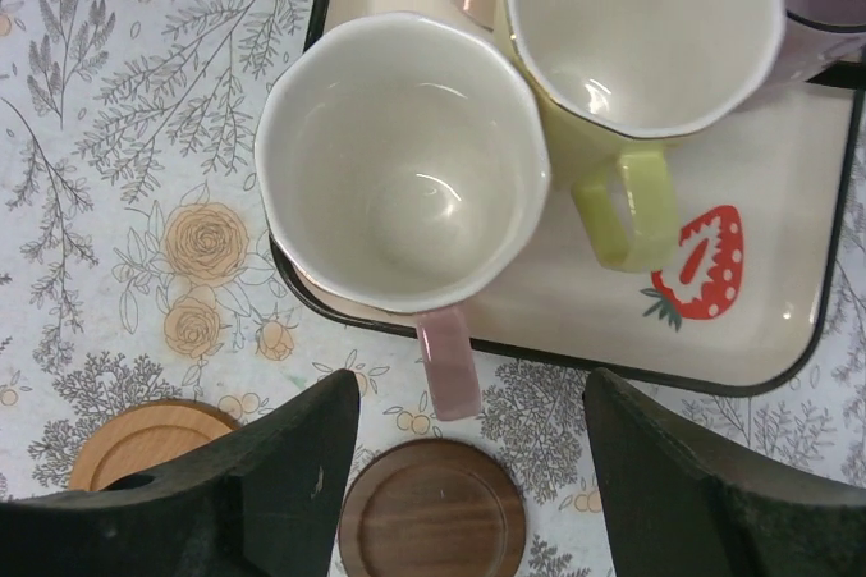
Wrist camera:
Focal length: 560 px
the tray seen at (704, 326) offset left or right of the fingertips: 11.6 centimeters to the right.
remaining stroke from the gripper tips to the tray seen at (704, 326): 9.0 centimeters.
